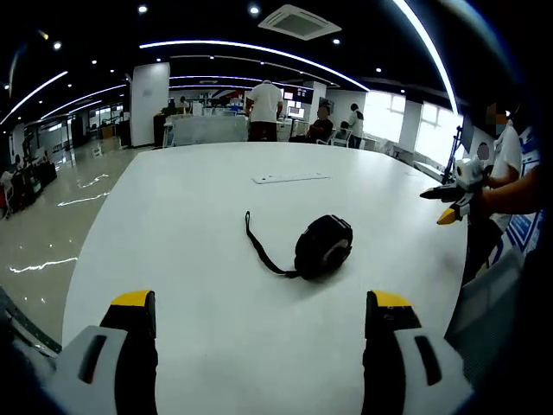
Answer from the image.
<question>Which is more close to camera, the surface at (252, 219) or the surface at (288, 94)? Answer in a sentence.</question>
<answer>The surface at (252, 219) is closer to the camera.</answer>
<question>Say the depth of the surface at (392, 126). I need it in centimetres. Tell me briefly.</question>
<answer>Around 439.3 centimetres.</answer>
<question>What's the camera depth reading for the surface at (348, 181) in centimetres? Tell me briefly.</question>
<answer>Maybe 64.5 centimetres.</answer>
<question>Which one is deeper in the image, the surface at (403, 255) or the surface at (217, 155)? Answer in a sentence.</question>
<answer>The more distant is the surface at (217, 155).</answer>
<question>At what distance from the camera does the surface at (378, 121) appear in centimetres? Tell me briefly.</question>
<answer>478.8 centimetres or so.</answer>
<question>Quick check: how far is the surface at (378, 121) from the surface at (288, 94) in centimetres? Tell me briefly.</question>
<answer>Around 361.1 centimetres, point to point.</answer>
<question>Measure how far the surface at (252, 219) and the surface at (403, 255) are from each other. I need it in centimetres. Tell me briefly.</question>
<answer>Approximately 33.6 centimetres.</answer>
